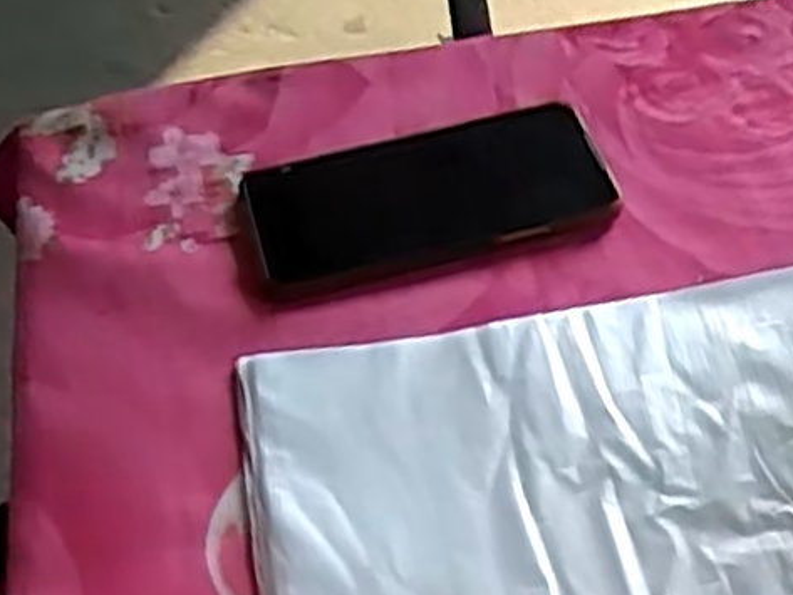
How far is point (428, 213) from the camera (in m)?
0.53
